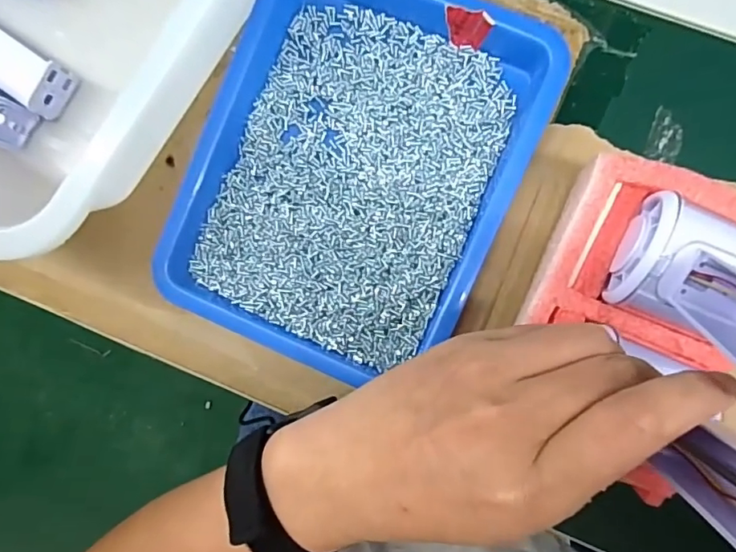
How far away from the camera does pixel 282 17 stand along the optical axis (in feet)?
1.024

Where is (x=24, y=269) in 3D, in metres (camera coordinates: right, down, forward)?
(-0.223, -0.004, 0.333)

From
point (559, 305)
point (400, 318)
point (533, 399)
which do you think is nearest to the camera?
point (533, 399)

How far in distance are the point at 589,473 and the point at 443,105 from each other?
0.223 metres

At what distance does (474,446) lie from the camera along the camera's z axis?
15.7 cm

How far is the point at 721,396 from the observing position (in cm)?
15.2

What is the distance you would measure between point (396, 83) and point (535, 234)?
0.120 m

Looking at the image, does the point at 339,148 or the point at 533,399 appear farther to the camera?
the point at 339,148

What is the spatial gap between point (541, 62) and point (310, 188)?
145mm

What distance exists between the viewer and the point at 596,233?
0.839 ft

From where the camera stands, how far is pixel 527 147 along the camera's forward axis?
0.278 m

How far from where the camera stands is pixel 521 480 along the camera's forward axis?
150 millimetres

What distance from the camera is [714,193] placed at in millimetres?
246

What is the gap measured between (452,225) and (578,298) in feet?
0.259

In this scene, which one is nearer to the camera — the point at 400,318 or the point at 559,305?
the point at 559,305

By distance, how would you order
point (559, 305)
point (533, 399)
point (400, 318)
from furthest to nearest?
point (400, 318)
point (559, 305)
point (533, 399)

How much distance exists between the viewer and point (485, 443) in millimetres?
156

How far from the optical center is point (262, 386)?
317 millimetres

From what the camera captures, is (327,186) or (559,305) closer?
(559,305)

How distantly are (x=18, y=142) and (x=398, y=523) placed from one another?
1.076ft

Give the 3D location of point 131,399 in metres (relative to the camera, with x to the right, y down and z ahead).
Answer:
(-0.541, 0.282, 1.150)

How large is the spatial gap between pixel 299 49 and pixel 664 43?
212mm

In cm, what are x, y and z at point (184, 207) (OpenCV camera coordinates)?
(-10.7, -4.0, 30.2)
